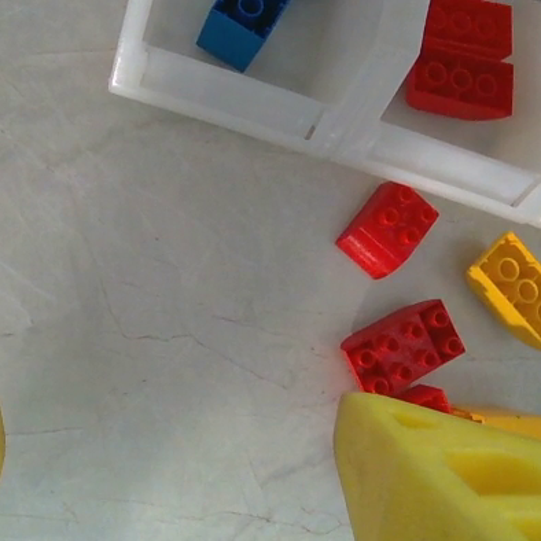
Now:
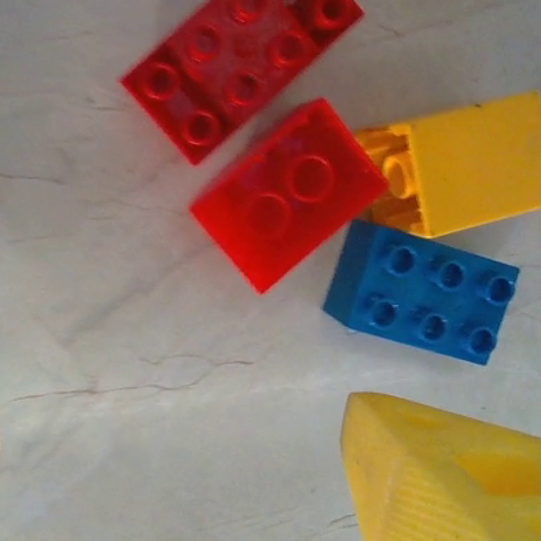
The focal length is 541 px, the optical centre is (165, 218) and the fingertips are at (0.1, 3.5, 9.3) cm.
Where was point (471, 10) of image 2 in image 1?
[512, 357]
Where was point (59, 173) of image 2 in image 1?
[286, 383]
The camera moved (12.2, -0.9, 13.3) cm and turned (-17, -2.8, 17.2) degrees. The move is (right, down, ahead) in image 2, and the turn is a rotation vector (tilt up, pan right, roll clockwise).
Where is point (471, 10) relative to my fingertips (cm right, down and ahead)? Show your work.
In image 1: (512, 357)
Lens distortion: small
Without the rotation = (512, 357) rotated by (17, 2.8, -17.2) degrees = (552, 82)
Shift in x = 552 - 471 = 81 px
Pixels from centre = 552 - 165 = 387 px
Depth = (focal length * move right - pixels from centre * move ahead) / shift = (541 * 12.2 - 387 * 13.3) / 81 = (6600.2 - 5147.1) / 81 = 1453.1 / 81 = 17.9 cm
Right of the camera ≈ 10.3 cm
Down from the camera ≈ -7.0 cm
From the fingertips = (right, down, depth) - fingertips = (10.3, -7.0, 17.9) - (0.1, 3.5, 9.3) = (10.2, -10.5, 8.6) cm
If I closed now, would that point be between the fingertips? no
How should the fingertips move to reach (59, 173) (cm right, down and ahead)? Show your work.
In image 1: (286, 383)
Lens distortion: small
Without the rotation = (286, 383) rotated by (17, 2.8, -17.2) degrees = (328, 175)
Shift in x = 328 - 59 = 269 px
Pixels from centre = 328 - 165 = 163 px
Depth = (focal length * move right - pixels from centre * move ahead) / shift = (541 * 12.2 - 163 * 13.3) / 269 = (6600.2 - 2167.9) / 269 = 4432.3 / 269 = 16.5 cm
Right of the camera = (x - centre x) * depth / focal length = (59 - 165) * 16.5 / 541 = -3.2 cm
Down from the camera = (y - centre y) * depth / focal length = (173 - 218) * 16.5 / 541 = -1.4 cm
From the fingertips = (right, down, depth) - fingertips = (-3.2, -1.4, 16.5) - (0.1, 3.5, 9.3) = (-3.3, -4.9, 7.2) cm
If I closed now, would that point be between the fingertips? no
